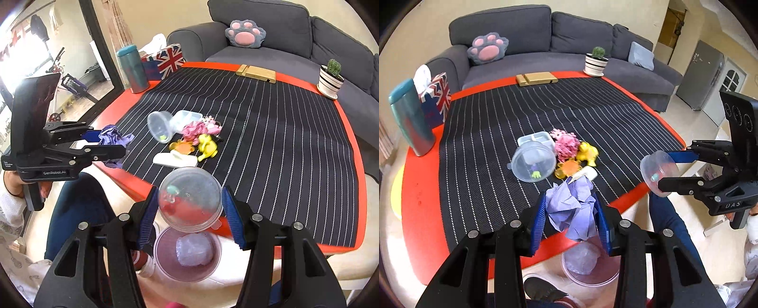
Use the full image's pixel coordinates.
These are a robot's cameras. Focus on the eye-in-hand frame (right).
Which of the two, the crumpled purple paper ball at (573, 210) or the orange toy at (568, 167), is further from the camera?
the orange toy

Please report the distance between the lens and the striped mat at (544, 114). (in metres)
about 0.298 m

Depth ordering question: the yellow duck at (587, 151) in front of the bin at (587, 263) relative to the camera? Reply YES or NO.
YES

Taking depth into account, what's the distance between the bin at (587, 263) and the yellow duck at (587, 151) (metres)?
about 0.505 m

